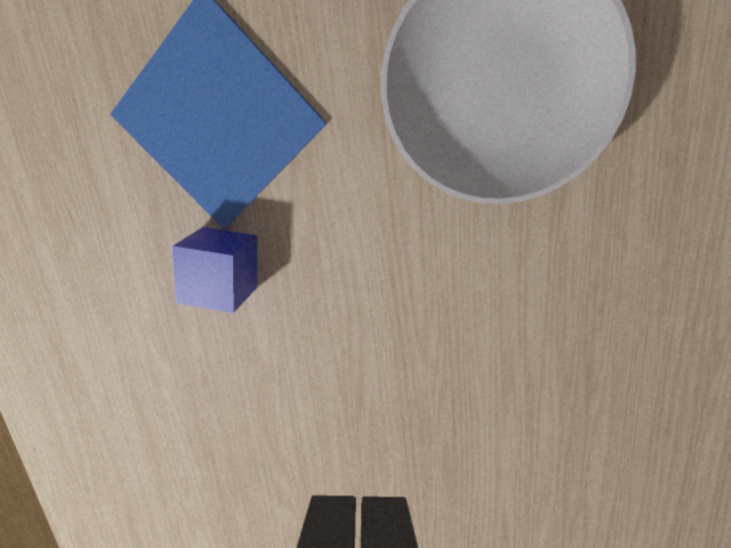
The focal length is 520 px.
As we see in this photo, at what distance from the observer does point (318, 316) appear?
0.374m

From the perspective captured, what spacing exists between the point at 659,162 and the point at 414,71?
147 mm

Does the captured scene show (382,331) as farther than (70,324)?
No

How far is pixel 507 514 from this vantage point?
0.410 meters

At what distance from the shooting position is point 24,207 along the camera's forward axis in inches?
15.21

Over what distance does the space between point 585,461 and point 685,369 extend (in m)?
0.098

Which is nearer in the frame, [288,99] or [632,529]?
[288,99]

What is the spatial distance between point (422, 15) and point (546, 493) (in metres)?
0.343

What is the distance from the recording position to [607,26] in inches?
10.09

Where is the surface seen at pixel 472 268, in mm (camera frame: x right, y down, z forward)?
(69, -3, 338)

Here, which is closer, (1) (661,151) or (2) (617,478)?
(1) (661,151)

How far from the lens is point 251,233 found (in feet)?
1.176

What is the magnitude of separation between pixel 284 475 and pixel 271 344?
5.01 inches

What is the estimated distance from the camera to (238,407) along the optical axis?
0.421m

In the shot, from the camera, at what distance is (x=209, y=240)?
0.342 meters

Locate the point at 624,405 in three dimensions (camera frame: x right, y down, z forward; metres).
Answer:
(0.176, 0.090, 0.354)

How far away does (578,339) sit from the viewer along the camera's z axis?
342 mm

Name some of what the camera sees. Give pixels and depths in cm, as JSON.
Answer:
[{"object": "cube", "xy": [215, 268], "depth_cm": 32.8}, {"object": "tile", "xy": [216, 112], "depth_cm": 32.5}, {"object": "bowl", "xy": [506, 91], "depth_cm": 29.0}]
